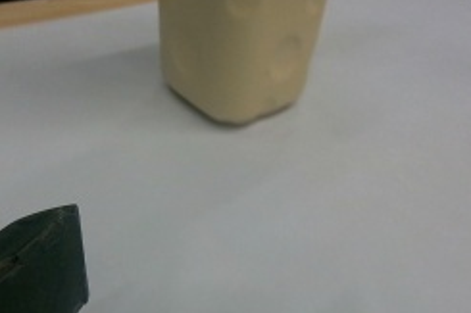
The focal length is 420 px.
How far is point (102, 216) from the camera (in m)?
0.211
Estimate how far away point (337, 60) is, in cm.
36.9
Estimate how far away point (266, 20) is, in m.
0.225
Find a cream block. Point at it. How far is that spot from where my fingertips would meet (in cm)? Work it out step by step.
Where the fingertips would meet: at (287, 235), depth ≈ 11.4 cm
Cream block: at (239, 20), depth ≈ 22.2 cm
Forward = object depth − fingertip depth = 22.2 − 11.4 = 10.8 cm
Right of the fingertips ≈ -1.6 cm
Down from the fingertips ≈ -10.7 cm
Total distance = √(forward² + right² + down²) = √(10.8² + (-1.6)² + (-10.7)²) = 15.3 cm
